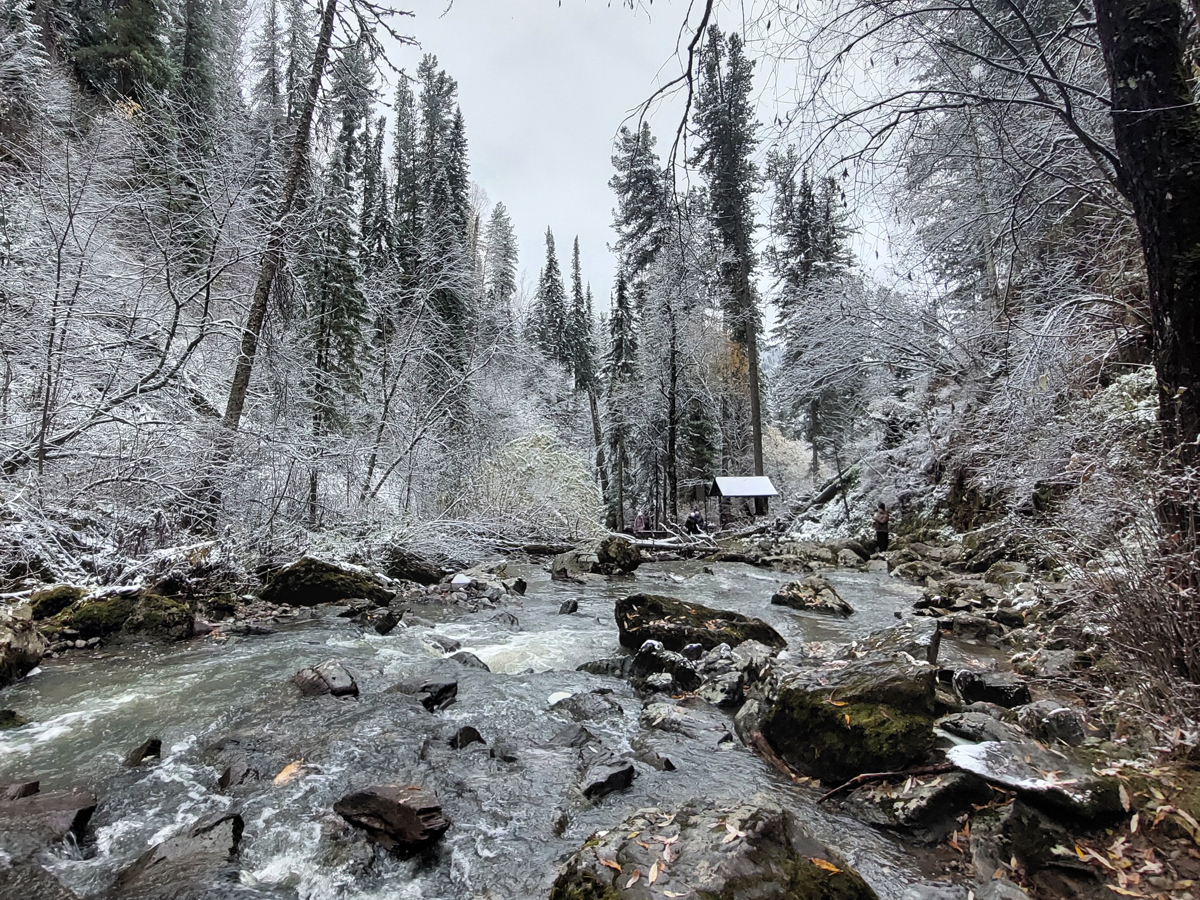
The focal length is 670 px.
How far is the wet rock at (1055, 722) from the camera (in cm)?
354.7
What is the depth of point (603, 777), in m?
4.066
